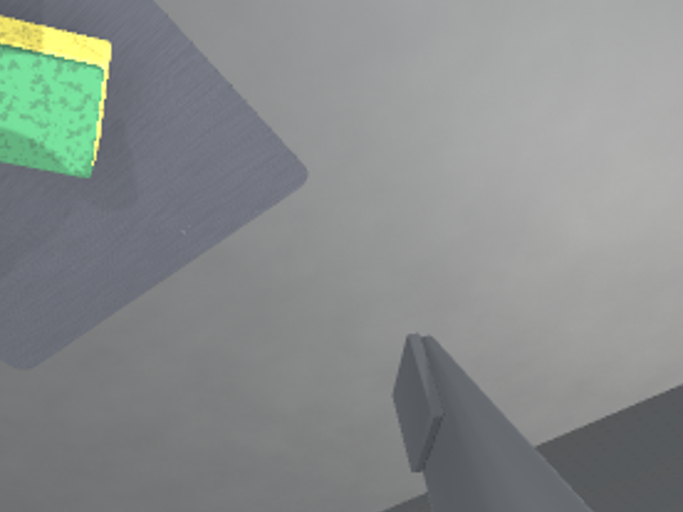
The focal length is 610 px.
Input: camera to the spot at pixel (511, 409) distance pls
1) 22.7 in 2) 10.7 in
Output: 1
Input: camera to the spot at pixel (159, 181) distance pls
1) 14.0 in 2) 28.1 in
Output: 1
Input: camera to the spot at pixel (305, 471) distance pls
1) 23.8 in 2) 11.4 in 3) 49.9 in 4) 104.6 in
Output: 1
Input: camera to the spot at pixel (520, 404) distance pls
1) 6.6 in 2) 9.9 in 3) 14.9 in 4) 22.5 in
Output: 4
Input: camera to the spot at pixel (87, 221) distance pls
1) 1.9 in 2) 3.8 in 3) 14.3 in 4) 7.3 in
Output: 3
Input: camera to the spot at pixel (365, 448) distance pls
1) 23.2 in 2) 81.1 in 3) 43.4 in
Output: 1
